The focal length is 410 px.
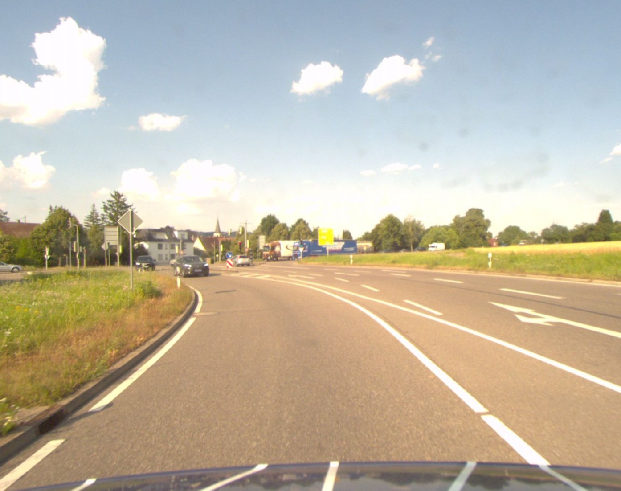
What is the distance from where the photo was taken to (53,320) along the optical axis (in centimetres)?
824

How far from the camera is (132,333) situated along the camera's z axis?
7788 mm

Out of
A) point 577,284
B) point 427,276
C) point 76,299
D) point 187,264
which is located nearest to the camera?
point 76,299

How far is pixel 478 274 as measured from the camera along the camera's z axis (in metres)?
21.7

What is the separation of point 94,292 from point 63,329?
642 cm

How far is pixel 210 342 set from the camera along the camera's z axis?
8.02 metres

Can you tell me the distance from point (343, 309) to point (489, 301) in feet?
14.0

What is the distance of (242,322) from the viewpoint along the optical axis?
33.2 feet

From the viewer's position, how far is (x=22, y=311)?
9.81 m

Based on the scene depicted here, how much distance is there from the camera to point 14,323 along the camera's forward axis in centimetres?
762

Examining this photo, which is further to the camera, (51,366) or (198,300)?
(198,300)

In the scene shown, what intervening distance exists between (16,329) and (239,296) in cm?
1011

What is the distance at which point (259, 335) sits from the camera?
27.7 ft

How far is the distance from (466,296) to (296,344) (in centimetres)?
764

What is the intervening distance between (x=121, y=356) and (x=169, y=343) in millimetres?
1795

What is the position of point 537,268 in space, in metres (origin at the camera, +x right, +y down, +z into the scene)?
(10.72, 1.08, 18.37)

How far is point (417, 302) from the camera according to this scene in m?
12.0

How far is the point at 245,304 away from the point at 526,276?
1273 centimetres

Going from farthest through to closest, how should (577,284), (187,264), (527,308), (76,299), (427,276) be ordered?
1. (187,264)
2. (427,276)
3. (577,284)
4. (76,299)
5. (527,308)

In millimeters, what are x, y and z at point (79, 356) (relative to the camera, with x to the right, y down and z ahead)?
(-3439, 1667, 6266)

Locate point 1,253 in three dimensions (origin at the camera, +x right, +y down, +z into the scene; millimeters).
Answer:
(-47928, 1375, 66473)

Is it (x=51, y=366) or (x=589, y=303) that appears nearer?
(x=51, y=366)

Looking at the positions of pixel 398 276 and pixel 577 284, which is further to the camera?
pixel 398 276
